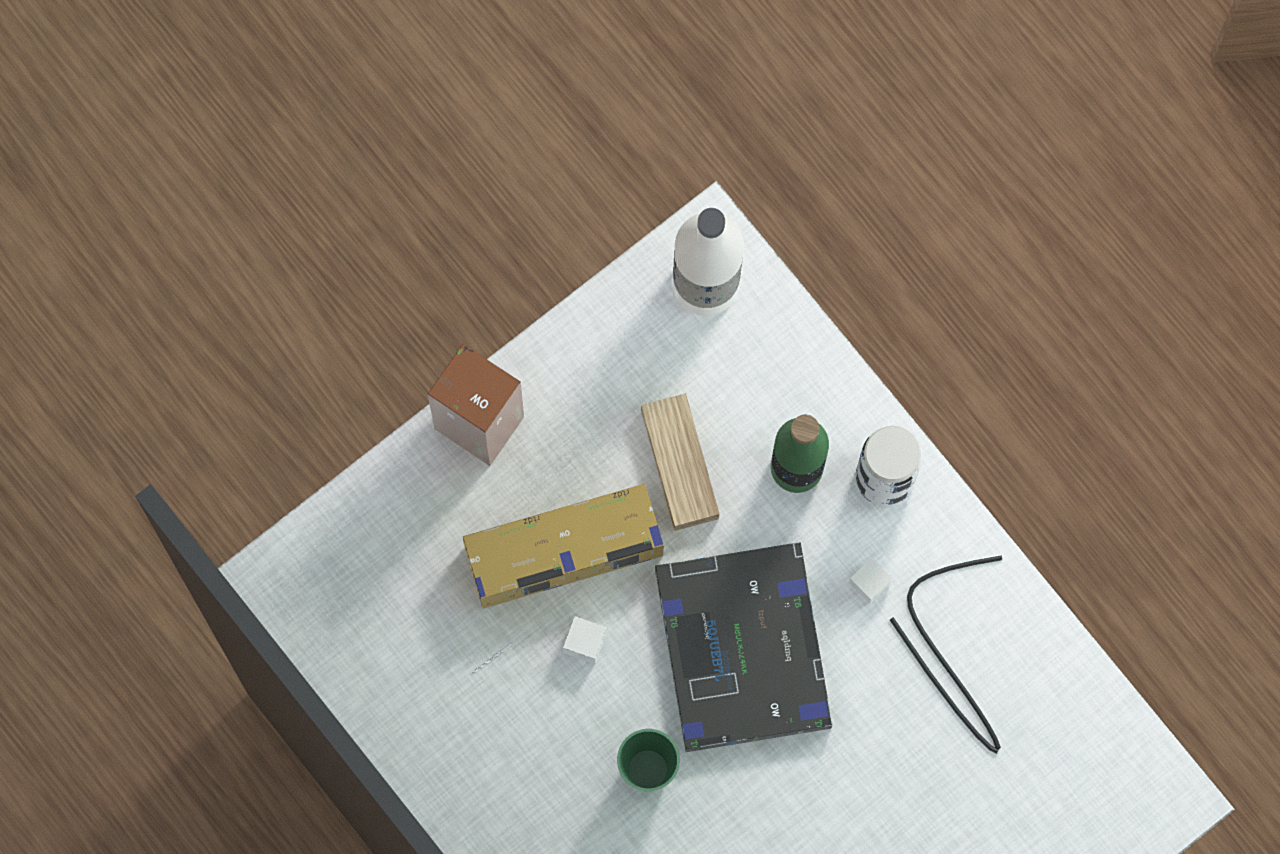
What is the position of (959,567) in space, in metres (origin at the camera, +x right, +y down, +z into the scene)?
(0.358, 0.157, 5.242)

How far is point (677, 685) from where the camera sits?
5.190m

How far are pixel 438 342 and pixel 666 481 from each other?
1073 millimetres

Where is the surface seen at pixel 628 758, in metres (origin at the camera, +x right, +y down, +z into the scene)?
(-0.013, 0.367, 5.178)

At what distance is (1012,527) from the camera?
620.2cm

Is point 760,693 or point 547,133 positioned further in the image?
point 547,133

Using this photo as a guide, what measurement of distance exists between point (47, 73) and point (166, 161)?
0.203 metres

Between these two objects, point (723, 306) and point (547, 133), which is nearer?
point (723, 306)

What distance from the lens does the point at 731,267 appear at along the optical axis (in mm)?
5114

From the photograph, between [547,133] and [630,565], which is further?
[547,133]

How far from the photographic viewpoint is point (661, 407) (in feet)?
17.208

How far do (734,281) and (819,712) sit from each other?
487 mm

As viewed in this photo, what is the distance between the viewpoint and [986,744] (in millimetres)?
5203

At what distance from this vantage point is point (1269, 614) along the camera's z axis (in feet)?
20.281

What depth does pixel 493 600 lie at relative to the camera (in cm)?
519.9

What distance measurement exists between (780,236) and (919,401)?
0.291 meters

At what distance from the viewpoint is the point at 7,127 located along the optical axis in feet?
20.660
